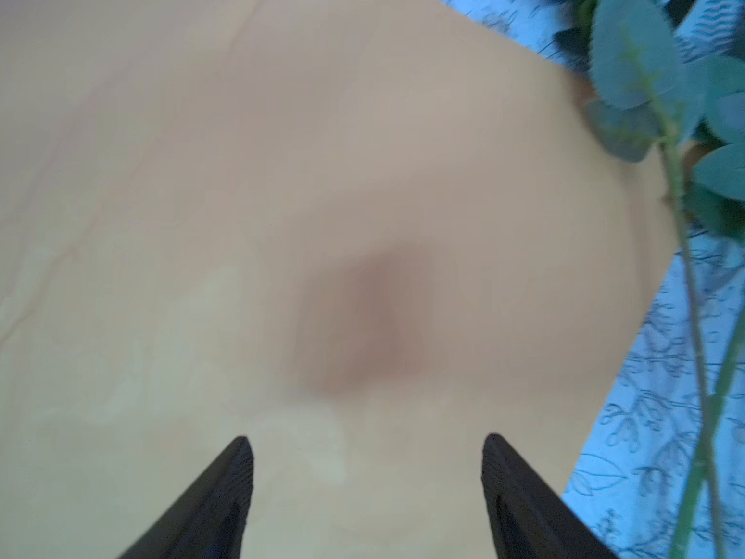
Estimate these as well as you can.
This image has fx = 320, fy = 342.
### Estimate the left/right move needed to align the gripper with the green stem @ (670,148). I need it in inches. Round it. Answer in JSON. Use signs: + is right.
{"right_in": 6}

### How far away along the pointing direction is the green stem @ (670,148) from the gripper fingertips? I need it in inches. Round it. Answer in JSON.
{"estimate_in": 4}

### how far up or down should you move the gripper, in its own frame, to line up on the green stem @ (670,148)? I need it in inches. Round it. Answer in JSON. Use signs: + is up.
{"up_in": 3}

